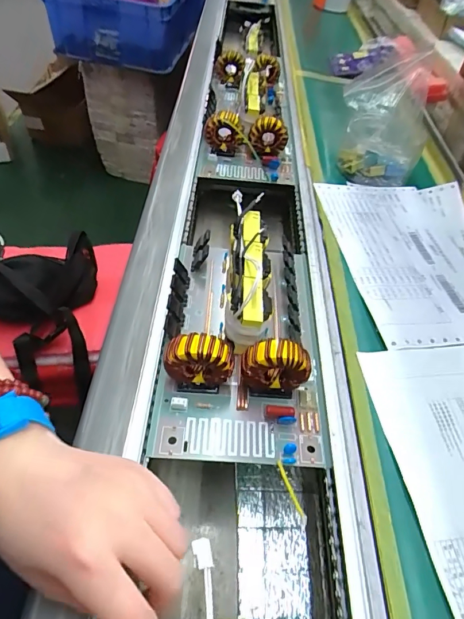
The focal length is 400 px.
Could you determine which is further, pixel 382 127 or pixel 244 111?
pixel 244 111

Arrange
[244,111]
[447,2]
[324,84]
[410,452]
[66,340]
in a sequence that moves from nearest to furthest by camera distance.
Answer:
[410,452], [244,111], [66,340], [324,84], [447,2]

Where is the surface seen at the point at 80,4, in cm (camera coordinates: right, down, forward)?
(-46.6, -93.6, 123.1)

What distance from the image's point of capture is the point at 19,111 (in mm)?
1884

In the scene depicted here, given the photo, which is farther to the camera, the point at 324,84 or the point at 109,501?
the point at 324,84

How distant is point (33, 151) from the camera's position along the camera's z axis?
1973mm

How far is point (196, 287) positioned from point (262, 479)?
7.50 inches

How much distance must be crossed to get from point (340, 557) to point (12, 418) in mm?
217

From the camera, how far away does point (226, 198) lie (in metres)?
0.62

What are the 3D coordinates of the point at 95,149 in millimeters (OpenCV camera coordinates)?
(-598, -699, 1753)

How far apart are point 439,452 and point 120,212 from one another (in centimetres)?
181.7

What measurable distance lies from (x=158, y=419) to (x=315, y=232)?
260 mm

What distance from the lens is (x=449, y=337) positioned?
1.166 feet

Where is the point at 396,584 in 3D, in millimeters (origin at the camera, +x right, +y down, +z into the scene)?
(96, 161, 235)

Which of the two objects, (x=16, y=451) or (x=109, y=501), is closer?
(x=109, y=501)

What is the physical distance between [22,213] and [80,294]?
5.241ft

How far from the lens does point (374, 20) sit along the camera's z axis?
100.9 cm

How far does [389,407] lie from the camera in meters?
0.31

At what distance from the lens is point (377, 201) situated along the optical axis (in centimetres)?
48.3

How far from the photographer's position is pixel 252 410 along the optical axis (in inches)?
12.29

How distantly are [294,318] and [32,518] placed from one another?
235mm

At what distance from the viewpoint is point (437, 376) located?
0.33 m

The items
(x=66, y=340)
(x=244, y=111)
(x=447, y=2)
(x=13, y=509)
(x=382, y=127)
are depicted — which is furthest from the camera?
(x=447, y=2)
